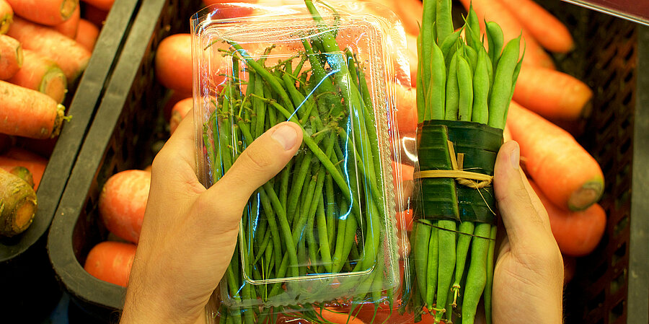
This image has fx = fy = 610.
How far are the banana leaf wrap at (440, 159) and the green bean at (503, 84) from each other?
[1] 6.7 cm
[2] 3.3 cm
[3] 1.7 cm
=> [1]
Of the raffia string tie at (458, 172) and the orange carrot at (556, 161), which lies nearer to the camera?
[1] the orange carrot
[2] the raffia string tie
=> [2]
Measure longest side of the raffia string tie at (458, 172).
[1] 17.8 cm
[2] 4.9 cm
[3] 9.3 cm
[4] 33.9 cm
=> [2]
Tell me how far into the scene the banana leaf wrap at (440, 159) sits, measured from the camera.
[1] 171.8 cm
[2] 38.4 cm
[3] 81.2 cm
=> [2]
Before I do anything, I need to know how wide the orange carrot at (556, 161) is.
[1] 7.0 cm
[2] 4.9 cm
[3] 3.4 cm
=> [2]
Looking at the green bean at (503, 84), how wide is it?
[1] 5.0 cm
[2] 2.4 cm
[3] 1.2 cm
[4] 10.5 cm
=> [3]
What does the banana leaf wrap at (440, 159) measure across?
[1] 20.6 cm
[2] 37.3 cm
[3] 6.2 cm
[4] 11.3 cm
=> [3]
